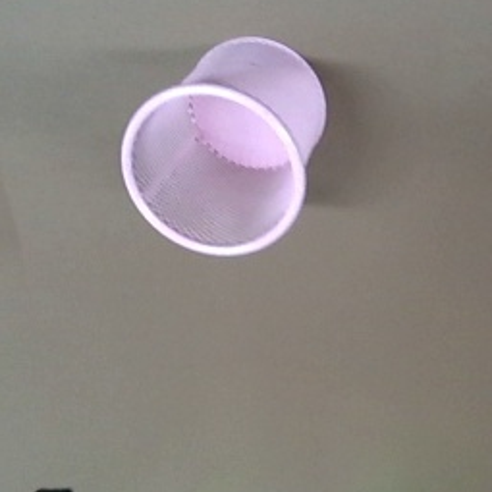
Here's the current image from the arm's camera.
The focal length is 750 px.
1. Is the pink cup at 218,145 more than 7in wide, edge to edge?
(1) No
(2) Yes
(1) No
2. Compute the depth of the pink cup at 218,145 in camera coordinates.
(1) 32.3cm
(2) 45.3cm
(2) 45.3cm
